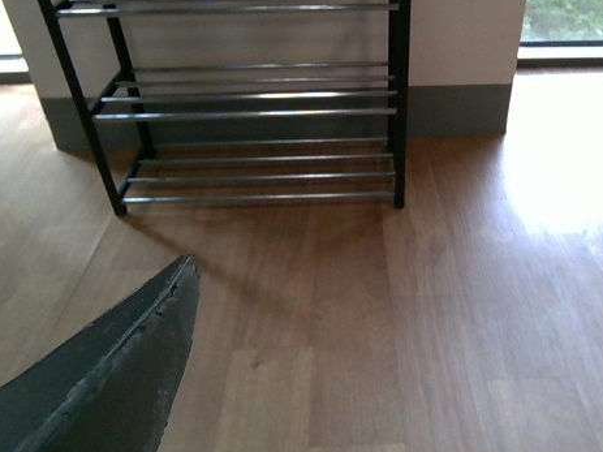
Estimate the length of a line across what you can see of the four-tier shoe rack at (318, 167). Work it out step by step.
Physical size ~ 51.3 cm
Edge pixels: (47, 26), (409, 26)
Size in pixels = 409 - 47 = 362 px
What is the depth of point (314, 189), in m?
0.975
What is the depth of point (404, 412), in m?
0.613
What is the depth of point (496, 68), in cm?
105.4
